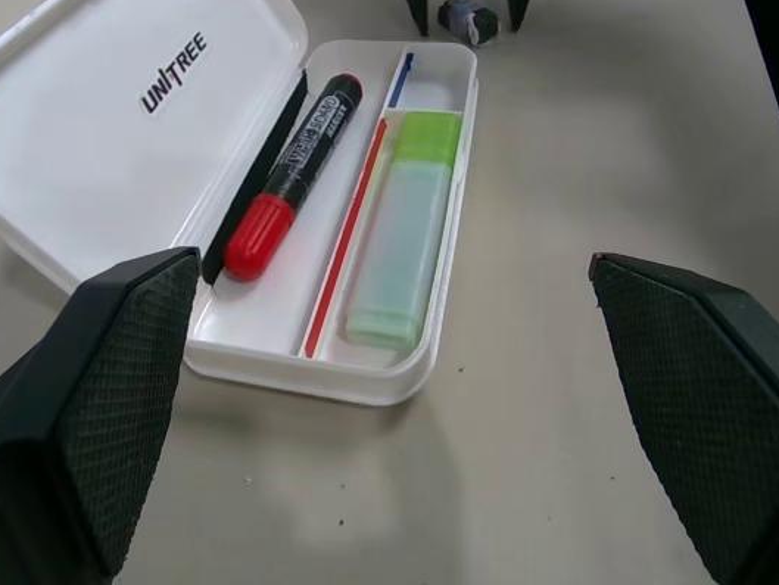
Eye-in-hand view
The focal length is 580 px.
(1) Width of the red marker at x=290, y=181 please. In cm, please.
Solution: 1.7 centimetres
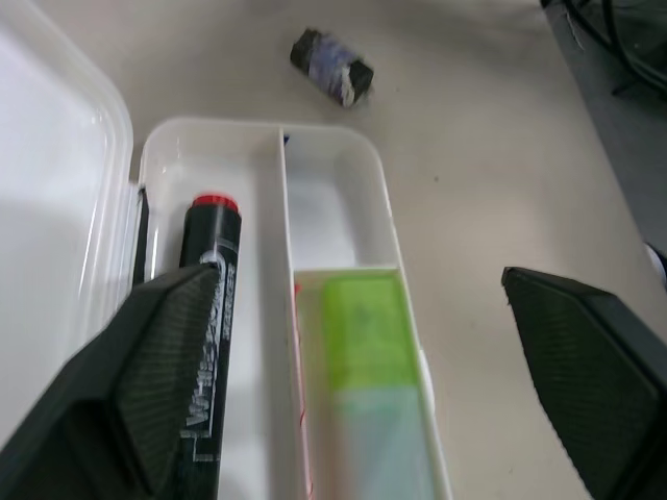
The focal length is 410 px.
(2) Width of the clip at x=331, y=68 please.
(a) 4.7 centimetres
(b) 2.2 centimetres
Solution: (b) 2.2 centimetres
